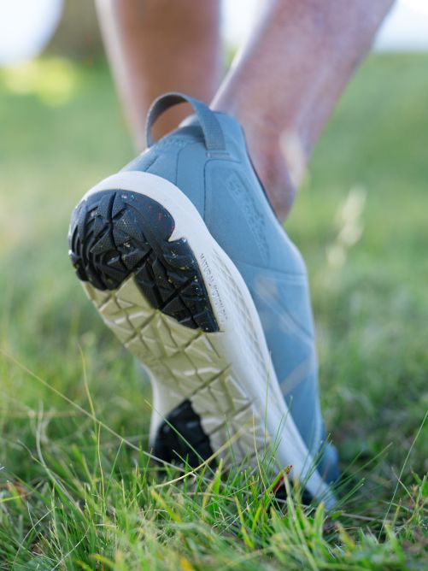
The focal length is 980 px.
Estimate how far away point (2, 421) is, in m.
0.588
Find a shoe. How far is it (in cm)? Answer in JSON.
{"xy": [206, 298], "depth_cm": 49.8}
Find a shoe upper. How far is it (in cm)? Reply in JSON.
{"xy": [250, 251], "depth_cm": 53.4}
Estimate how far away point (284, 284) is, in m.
0.558
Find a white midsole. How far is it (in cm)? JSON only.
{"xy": [231, 325], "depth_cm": 50.9}
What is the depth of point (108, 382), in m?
0.676
